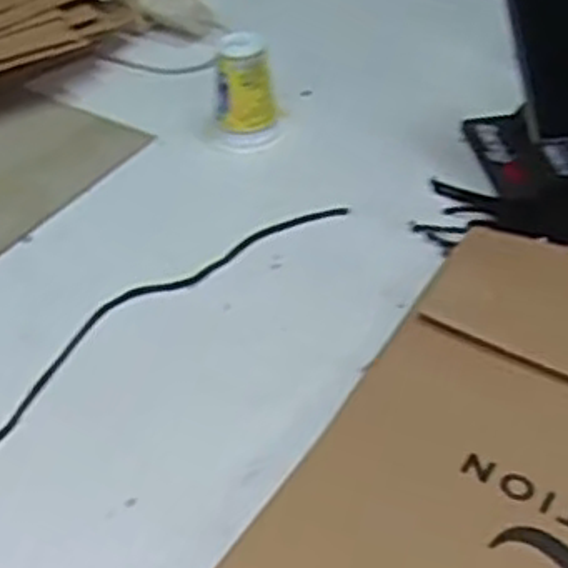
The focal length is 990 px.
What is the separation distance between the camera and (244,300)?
0.70m

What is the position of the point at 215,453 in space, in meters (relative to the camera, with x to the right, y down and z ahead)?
(-0.041, 0.102, 0.604)

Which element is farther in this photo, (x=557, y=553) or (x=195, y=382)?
(x=195, y=382)

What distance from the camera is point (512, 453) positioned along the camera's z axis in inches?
22.36

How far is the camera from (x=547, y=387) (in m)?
0.60

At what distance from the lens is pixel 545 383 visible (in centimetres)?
60.1

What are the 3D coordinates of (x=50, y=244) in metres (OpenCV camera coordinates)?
(-0.179, -0.031, 0.754)

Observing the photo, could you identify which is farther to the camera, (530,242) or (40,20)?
(40,20)

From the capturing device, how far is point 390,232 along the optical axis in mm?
757

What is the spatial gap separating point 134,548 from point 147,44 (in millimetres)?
583

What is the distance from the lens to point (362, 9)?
110.0cm

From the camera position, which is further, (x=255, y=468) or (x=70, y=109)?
(x=70, y=109)

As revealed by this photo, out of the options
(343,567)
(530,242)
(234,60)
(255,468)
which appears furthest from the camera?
(234,60)

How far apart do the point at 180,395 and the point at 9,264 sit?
0.633 feet

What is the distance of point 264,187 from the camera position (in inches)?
31.91

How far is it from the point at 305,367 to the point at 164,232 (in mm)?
176

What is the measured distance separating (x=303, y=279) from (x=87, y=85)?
351mm

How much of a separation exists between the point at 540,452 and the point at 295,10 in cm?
68.5

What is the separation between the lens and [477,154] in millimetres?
818

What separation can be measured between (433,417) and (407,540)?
8.3 centimetres

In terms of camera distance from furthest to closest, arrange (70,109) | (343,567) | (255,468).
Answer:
1. (70,109)
2. (255,468)
3. (343,567)

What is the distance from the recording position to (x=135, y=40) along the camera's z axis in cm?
99.3

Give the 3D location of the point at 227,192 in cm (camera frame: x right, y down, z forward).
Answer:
(-4.6, -7.4, 80.1)
